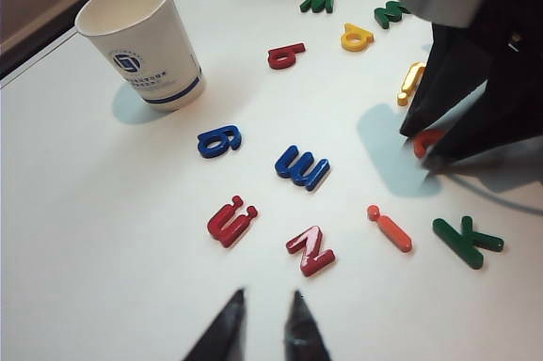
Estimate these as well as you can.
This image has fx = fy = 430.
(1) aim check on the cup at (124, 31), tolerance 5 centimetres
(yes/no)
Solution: No.
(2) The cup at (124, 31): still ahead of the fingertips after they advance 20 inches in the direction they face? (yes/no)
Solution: No.
